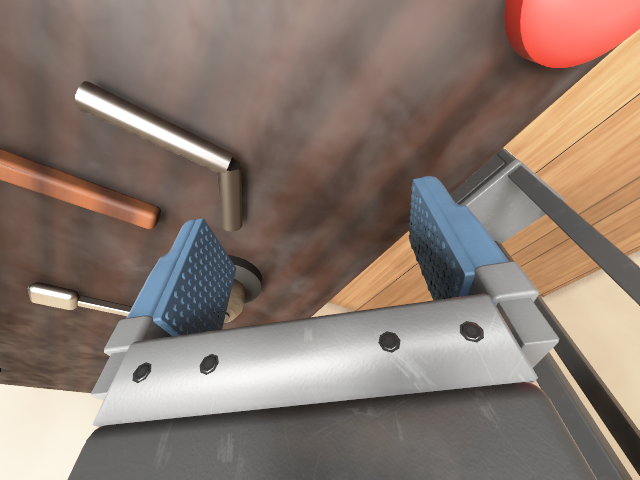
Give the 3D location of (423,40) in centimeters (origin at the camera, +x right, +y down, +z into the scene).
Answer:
(5.5, -10.5, 14.0)

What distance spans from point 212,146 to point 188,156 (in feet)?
0.05

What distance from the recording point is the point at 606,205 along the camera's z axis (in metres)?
1.15

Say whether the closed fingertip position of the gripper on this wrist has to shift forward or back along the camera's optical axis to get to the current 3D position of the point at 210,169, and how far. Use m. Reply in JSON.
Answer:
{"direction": "forward", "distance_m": 0.042}

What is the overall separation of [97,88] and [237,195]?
9.1cm

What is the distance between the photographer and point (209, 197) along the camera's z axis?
0.668ft

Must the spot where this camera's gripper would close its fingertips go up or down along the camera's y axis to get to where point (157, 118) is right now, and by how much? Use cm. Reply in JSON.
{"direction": "up", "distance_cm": 6.5}

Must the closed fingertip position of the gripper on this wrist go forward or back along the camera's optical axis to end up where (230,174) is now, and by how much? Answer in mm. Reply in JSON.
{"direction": "forward", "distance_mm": 42}

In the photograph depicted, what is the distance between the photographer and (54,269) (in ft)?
0.83

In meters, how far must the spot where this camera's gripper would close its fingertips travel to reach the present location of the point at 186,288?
0.06

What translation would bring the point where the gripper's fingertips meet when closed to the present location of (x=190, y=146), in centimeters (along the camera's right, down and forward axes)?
(-7.4, -5.1, 2.9)

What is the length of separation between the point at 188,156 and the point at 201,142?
12mm

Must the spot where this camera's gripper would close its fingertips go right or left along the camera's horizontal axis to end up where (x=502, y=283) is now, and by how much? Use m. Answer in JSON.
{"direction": "right", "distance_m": 0.052}

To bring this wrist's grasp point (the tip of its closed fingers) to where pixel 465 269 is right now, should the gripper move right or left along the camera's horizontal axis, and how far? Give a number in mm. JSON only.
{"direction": "right", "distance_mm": 46}

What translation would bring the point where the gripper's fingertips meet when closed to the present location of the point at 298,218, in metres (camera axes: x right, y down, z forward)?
(-0.014, -0.013, 0.091)

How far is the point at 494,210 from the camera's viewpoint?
54.0cm

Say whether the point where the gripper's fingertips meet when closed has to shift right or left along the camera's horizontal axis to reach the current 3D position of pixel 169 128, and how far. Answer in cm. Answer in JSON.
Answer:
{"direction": "left", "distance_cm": 8.4}

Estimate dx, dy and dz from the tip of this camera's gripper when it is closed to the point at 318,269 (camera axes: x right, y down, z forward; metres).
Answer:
(0.002, 0.035, 0.139)

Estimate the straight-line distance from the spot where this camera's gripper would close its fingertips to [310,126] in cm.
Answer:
7.7

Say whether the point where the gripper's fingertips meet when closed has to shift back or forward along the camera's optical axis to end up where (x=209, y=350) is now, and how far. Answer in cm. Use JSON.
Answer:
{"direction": "back", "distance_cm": 6.4}
